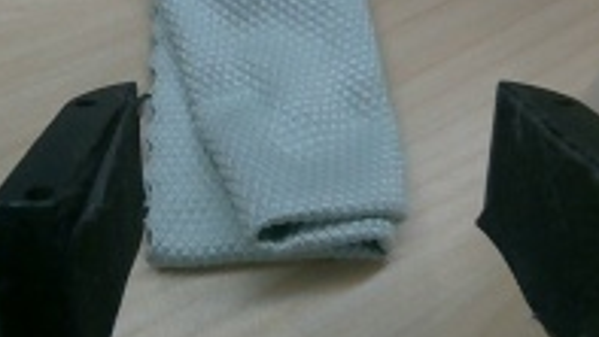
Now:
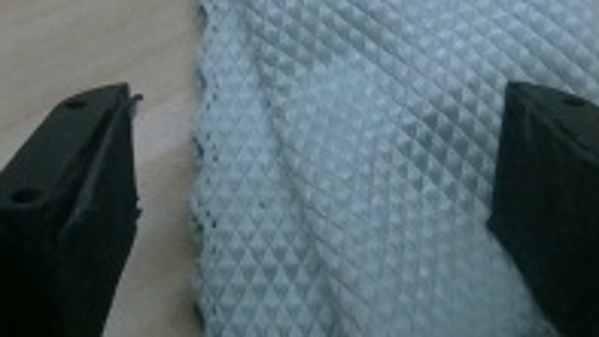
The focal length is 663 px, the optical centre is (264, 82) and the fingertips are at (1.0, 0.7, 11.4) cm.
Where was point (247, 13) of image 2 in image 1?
[182, 67]
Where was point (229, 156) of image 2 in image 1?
[168, 150]
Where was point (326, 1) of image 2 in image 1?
[229, 61]
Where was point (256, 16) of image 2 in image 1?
[189, 67]
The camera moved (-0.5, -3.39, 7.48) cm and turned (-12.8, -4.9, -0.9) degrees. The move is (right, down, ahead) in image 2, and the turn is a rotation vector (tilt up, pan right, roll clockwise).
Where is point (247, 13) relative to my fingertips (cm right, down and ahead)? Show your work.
In image 1: (182, 67)
Lens distortion: small
With the camera's turn undone = (182, 67) rotated by (12.8, 4.9, 0.9) degrees = (239, -85)
Parallax in y = -85 - 13 = -98 px
Pixels from centre = -85 - 82 = -167 px
Depth = (focal length × move down - pixels from centre × move ahead) / parallax = (663 × (-3.39) - (-167) × 7.48) / (-98) = (-2247.57 - (-1249.16)) / (-98) = -998.41 / (-98) = 10.2 cm
Right of the camera = (x - centre x) × depth / focal length = (247 - 264) × 10.2 / 663 = -0.3 cm
Down from the camera = (y - centre y) × depth / focal length = (13 - 82) × 10.2 / 663 = -1.1 cm
Offset = (right, down, depth) - fingertips = (-0.3, -1.1, 10.2) - (1.0, 0.7, 11.4) = (-1.3, -1.8, -1.2) cm
Is that point where the fingertips would close? no
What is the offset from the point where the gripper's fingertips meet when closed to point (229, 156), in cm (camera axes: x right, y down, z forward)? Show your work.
In image 1: (168, 150)
Lens distortion: small
With the camera's turn undone = (168, 150) rotated by (12.8, 4.9, 0.9) degrees = (226, 0)
Parallax in y = 0 - 156 = -156 px
Pixels from centre = 0 - 82 = -82 px
Depth = (focal length × move down - pixels from centre × move ahead) / parallax = (663 × (-3.39) - (-82) × 7.48) / (-156) = (-2247.57 - (-613.36)) / (-156) = -1634.21 / (-156) = 10.5 cm
Right of the camera = (x - centre x) × depth / focal length = (229 - 264) × 10.5 / 663 = -0.6 cm
Down from the camera = (y - centre y) × depth / focal length = (156 - 82) × 10.5 / 663 = 1.2 cm
Offset = (right, down, depth) - fingertips = (-0.6, 1.2, 10.5) - (1.0, 0.7, 11.4) = (-1.6, 0.5, -0.9) cm
Is that point where the fingertips would close? yes
